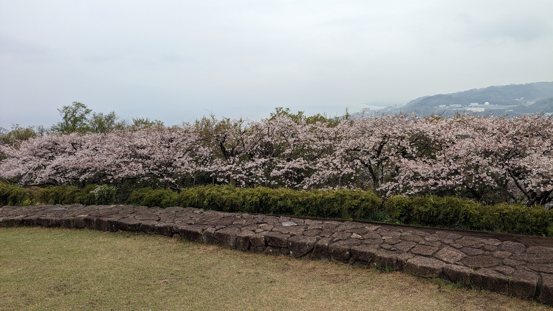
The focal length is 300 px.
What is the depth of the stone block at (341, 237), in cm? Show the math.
Edge pixels: (332, 237), (350, 233)
Actual size ≈ 30.7 cm
Size in the image = √((350 - 332)² + (237 - 233)²) = 18 px
Depth = focal length · actual size / size in the image = 300 · 30.7 / 18 = 511.7 cm
